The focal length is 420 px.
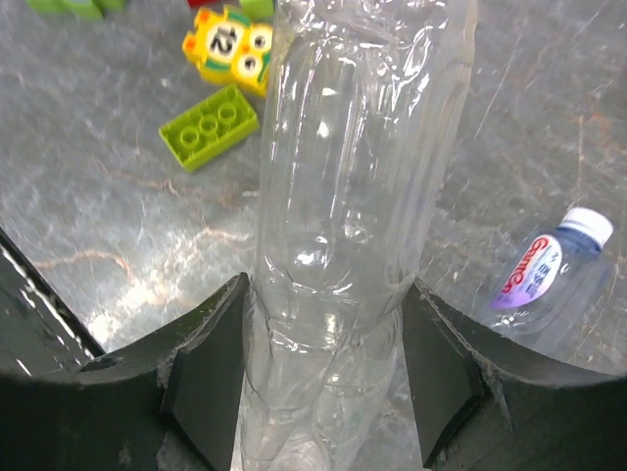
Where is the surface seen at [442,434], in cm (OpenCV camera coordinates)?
(2.9, 4.4, 9.3)

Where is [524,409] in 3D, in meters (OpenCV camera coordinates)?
(0.028, 0.023, 0.054)

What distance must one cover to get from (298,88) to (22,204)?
282 millimetres

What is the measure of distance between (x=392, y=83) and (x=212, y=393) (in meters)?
0.10

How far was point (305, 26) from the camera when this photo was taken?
129mm

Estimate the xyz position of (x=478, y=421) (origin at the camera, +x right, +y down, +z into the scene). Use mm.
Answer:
(28, 32, 71)

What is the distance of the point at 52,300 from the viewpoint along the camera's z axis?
0.31m

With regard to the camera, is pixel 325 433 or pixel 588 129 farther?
pixel 588 129

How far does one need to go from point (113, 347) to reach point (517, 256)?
11.93 inches

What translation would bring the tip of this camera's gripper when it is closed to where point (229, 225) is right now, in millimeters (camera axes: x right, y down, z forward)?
(-67, -25, 169)

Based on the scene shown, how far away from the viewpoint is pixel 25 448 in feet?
0.14

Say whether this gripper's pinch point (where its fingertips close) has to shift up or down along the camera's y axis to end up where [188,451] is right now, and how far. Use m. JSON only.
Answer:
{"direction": "down", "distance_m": 0.023}

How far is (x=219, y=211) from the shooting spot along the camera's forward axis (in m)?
0.32

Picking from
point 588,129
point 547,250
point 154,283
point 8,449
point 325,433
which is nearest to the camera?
point 8,449

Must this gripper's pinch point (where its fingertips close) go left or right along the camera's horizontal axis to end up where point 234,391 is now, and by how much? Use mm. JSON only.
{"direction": "left", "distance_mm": 26}

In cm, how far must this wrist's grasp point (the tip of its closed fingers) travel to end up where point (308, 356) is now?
2.9

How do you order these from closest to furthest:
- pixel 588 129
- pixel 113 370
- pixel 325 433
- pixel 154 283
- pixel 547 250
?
1. pixel 113 370
2. pixel 325 433
3. pixel 547 250
4. pixel 154 283
5. pixel 588 129

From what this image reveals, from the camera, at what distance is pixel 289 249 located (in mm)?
145

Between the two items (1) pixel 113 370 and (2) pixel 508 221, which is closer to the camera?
(1) pixel 113 370

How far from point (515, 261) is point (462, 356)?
0.859 feet

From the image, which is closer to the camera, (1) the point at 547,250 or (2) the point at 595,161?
(1) the point at 547,250

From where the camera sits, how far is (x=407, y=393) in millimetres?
301

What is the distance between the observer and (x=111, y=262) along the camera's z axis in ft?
1.03

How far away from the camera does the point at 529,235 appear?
319mm

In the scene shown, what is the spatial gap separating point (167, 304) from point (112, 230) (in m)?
0.07

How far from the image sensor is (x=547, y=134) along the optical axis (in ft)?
1.09

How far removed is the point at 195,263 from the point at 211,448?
23.0cm
